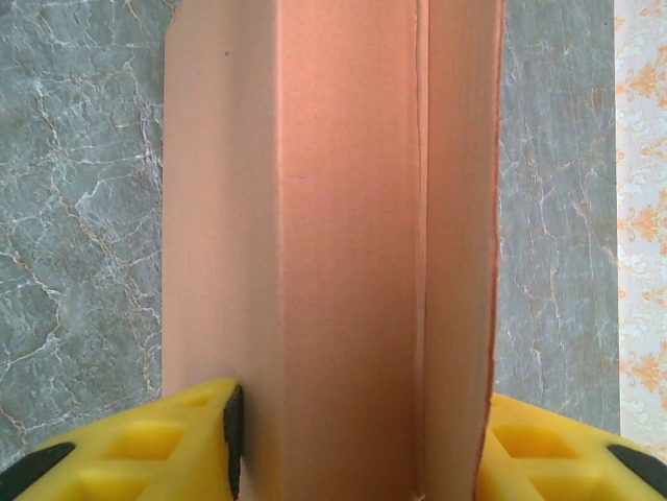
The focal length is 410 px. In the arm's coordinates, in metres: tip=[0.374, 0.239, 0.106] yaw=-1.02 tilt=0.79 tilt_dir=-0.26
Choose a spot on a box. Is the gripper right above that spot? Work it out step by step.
Box: at (334, 231)
Where the gripper would land: (339, 400)
Error right in the image: about -0.012 m
Error up in the image: about 0.037 m
Image right, in the arm's axes = (cos(yaw), sin(yaw)) = (cos(-1.02), sin(-1.02)) = (0.523, -0.852)
Image up, in the arm's axes = (-sin(yaw), cos(yaw)) = (0.852, 0.523)
Move = error right * image right + error up * image up = -0.012 * (0.523, -0.852) + 0.037 * (0.852, 0.523) = (0.025, 0.030) m
New position = tip + move = (0.374, 0.239) + (0.025, 0.030) = (0.399, 0.269) m
Length of the move = sqrt(0.025^2 + 0.030^2) = 0.039 m
Lined up (within 0.02 m)? 0.039 >= 0.02, so no
